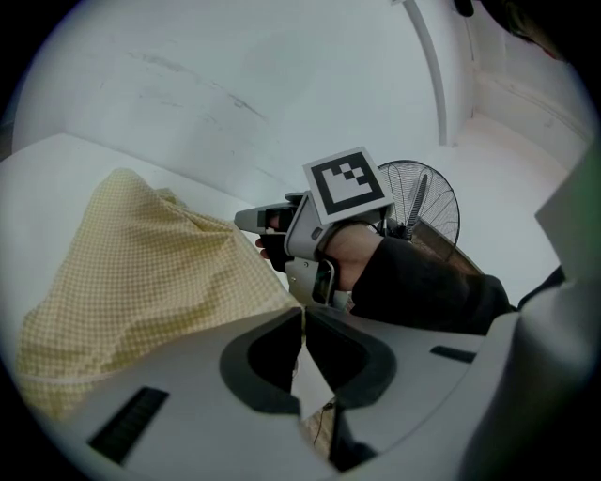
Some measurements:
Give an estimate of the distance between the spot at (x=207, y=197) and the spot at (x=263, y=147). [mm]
About 251 millimeters, straight-line.
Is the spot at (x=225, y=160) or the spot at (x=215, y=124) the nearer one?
I'd say the spot at (x=215, y=124).
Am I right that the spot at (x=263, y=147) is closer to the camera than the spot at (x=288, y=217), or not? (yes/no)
No
